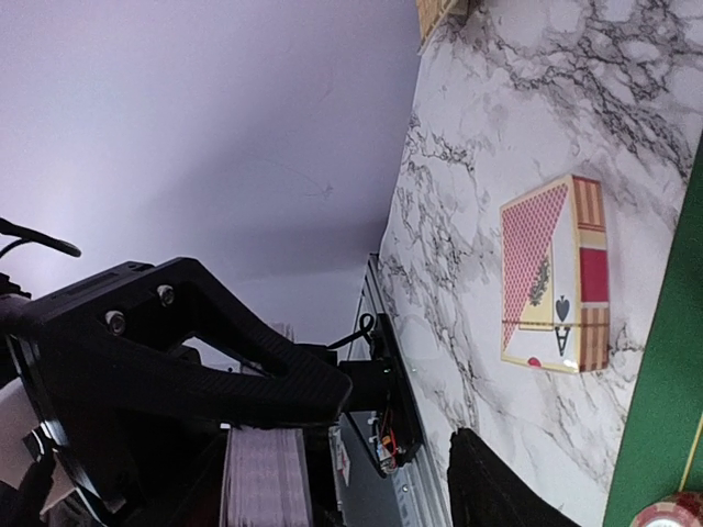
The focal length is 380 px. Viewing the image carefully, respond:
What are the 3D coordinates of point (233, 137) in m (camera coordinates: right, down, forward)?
(-0.144, -0.162, 0.467)

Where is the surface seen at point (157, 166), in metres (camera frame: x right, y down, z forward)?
(-0.258, -0.132, 0.475)

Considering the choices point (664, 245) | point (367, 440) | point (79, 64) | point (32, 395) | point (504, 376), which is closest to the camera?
point (32, 395)

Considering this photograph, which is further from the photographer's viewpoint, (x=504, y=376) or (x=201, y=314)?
(x=504, y=376)

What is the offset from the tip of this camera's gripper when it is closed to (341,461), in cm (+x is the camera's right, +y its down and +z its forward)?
(-0.5, 37.6, 63.6)

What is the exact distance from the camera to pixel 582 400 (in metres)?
0.153

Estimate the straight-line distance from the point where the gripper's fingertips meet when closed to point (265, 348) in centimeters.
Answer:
3.6

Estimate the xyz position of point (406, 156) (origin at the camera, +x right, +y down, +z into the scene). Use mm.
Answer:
(78, -126, 442)

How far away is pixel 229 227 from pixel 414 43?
14.49 inches

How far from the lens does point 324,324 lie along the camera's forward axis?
69.2 cm

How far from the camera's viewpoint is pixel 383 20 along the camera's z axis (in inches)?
15.50

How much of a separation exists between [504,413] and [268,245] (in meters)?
0.438

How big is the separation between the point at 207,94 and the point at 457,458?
0.474m

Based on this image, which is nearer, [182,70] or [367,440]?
[182,70]

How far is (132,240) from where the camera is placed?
543 mm

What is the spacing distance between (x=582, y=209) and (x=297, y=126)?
393 mm

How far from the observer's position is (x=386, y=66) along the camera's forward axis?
43.1 centimetres

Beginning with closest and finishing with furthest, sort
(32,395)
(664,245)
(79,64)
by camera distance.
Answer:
(32,395), (664,245), (79,64)

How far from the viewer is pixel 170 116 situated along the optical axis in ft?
1.429

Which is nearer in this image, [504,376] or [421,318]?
[504,376]

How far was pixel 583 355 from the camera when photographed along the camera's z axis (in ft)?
0.454

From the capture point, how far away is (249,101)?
44.1 cm

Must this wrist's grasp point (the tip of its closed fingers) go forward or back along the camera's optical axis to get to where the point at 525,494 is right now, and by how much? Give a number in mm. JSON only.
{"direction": "back", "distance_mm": 34}

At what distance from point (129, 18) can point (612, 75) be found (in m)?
0.492

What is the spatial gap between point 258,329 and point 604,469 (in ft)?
0.545

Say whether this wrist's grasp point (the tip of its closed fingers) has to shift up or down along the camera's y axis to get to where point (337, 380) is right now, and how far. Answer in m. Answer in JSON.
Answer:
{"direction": "up", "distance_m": 0.023}

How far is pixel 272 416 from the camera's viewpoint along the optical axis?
0.078m
